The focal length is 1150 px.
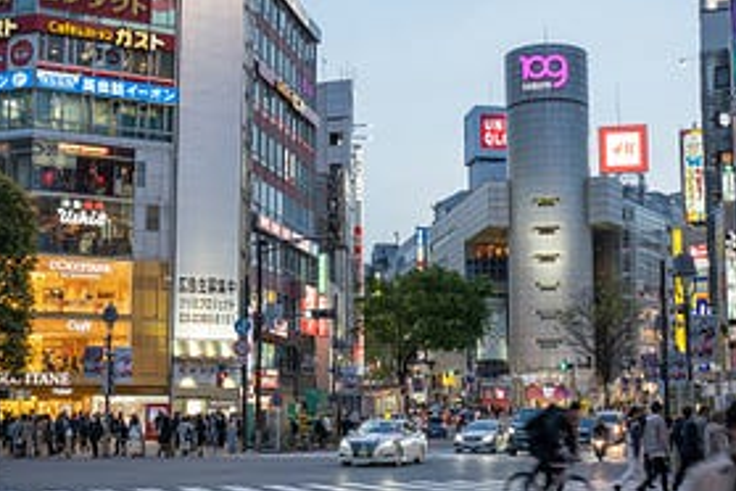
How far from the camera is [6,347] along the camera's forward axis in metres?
46.9

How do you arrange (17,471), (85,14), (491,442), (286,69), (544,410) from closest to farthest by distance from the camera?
(544,410), (17,471), (491,442), (85,14), (286,69)

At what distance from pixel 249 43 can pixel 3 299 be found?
1129 inches

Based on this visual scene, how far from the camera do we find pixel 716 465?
15.8ft

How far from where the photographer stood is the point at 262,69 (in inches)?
2909

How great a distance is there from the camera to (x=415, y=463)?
36.6 metres

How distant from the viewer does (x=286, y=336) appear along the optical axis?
76193 millimetres

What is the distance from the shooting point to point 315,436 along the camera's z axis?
185 ft

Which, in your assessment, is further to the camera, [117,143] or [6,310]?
[117,143]

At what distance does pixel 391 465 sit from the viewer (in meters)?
34.7

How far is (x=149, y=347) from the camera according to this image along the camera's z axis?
63.8 metres

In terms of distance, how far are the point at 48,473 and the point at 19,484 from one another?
198 inches

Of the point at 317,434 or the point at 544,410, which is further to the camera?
the point at 317,434

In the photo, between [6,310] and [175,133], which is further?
[175,133]

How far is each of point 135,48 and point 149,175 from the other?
7.17 meters

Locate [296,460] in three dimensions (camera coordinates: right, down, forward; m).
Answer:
(-2.47, 7.49, 39.89)

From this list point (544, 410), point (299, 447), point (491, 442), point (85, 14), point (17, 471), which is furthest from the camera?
point (85, 14)

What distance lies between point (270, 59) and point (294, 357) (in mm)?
20176

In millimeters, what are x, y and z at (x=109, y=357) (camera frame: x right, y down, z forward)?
(-10246, 4462, 45787)

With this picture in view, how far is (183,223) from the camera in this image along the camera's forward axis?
2579 inches

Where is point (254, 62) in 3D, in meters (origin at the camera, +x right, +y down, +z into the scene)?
(-7.03, -11.37, 71.89)

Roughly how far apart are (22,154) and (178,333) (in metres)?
12.8

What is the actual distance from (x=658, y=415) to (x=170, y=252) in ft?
153
